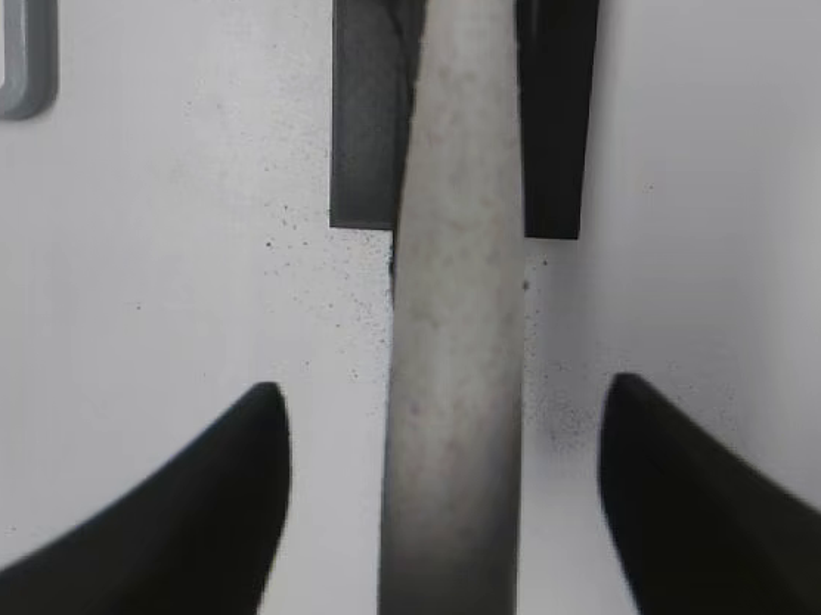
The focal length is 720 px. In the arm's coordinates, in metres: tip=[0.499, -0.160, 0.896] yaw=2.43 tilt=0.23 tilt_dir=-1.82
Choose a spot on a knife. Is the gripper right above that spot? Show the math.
Knife: pixel (454, 329)
Where the gripper would land: (449, 437)
Error right in the picture ~ 0.003 m
Error up in the picture ~ 0.027 m
Picture right, in the arm's axes = (cos(yaw), sin(yaw)) = (cos(2.43), sin(2.43)) = (-0.757, 0.653)
Picture up, in the arm's axes = (-sin(yaw), cos(yaw)) = (-0.653, -0.757)
Move = error right * picture right + error up * picture up = 0.003 * (-0.757, 0.653) + 0.027 * (-0.653, -0.757) = (-0.020, -0.018) m
Goal = tip + move = (0.499, -0.160) + (-0.020, -0.018) = (0.479, -0.178) m
Distance to move = sqrt((-0.020)**2 + (-0.018)**2) = 0.027 m
Lined up (within 0.02 m)? 0.027 >= 0.02, so no
